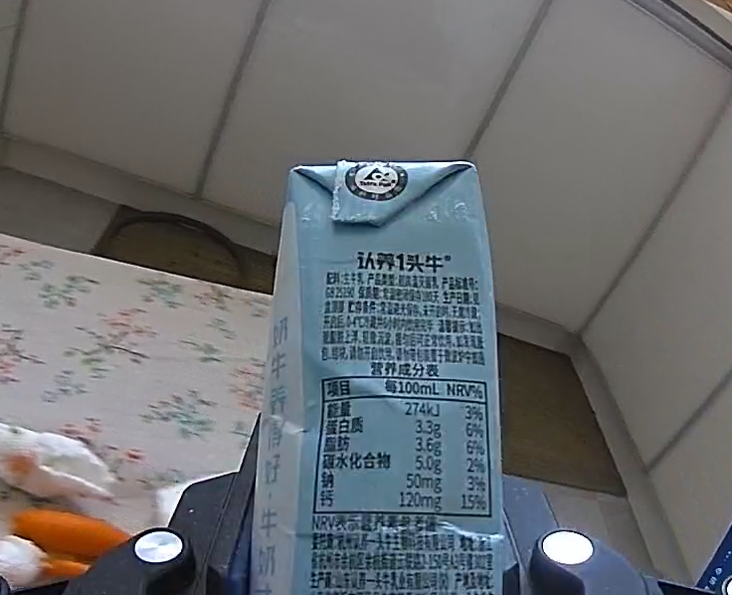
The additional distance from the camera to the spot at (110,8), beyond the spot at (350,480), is 75.0 centimeters.
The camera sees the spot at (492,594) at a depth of 7.1 centimeters.
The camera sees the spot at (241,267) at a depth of 106.3 centimeters.
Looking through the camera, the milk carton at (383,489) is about 7.7 centimeters away.
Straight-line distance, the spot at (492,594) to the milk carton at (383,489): 2.0 centimeters.
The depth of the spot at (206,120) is 94.7 centimeters.
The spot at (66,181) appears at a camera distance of 101.6 centimeters.
